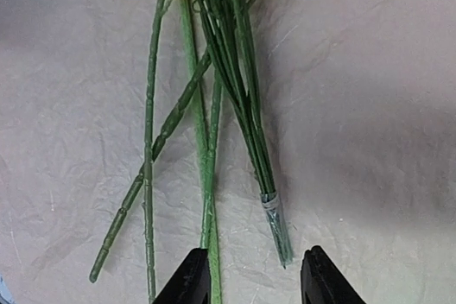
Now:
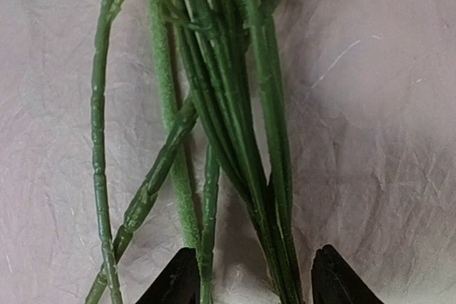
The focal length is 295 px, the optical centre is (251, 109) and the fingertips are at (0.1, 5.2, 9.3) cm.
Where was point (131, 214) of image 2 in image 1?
[165, 126]
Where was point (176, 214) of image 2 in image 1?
[193, 135]
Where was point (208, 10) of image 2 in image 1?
[216, 6]
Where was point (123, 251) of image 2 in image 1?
[158, 154]
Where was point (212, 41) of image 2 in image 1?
[218, 20]
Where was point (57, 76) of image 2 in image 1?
[116, 55]
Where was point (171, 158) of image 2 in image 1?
[193, 88]
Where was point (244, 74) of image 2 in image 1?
[234, 40]
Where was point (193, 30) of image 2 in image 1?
[209, 16]
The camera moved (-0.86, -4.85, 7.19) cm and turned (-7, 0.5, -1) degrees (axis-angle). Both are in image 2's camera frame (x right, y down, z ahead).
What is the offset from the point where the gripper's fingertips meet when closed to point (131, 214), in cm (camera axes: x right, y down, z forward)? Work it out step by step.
In image 1: (165, 126)
Lens distortion: too large to triangulate
Depth by eye ≈ 9.6 cm
Right of the camera ≈ -4.3 cm
Down from the camera ≈ 3.8 cm
From the fingertips = (right, down, depth) − fingertips = (-4.3, 3.8, 9.6) − (0.1, 5.2, 9.3) = (-4.4, -1.4, 0.3) cm
Between the fingers? maybe
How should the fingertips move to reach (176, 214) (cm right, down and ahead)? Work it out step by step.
In image 1: (193, 135)
Lens distortion: small
Without the rotation = (193, 135) rotated by (7, -0.5, 1) degrees = (190, 98)
Shift in y = 98 − 214 = -116 px
Pixels from centre = 98 − 109 = -11 px
Depth = (focal length × move down − pixels from centre × move ahead) / shift = (295 × (-4.85) − (-11) × 7.19) / (-116) = (-1430.75 − (-79.09)) / (-116) = -1351.66 / (-116) = 11.7 cm
Right of the camera ≈ -3.2 cm
Down from the camera ≈ 4.4 cm
From the fingertips = (right, down, depth) − fingertips = (-3.2, 4.4, 11.7) − (0.1, 5.2, 9.3) = (-3.3, -0.8, 2.4) cm
Between the fingers? no
